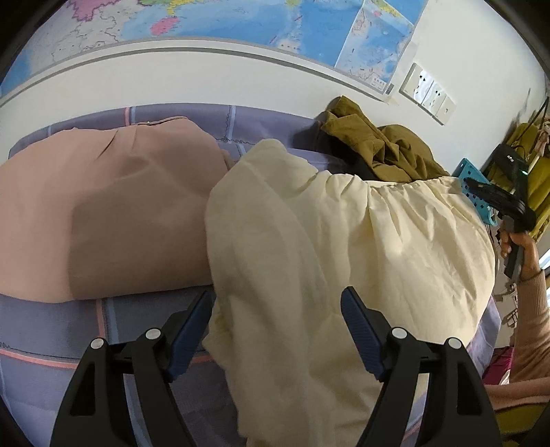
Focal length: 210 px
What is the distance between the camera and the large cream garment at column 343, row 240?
17.7 centimeters
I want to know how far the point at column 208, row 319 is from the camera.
10.4 centimeters
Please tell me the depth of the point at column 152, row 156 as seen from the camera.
17.3 centimeters
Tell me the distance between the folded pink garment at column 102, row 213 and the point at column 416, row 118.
62.3 centimeters
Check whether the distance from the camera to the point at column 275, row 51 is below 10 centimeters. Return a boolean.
false
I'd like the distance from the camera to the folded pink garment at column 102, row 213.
12.2 centimeters
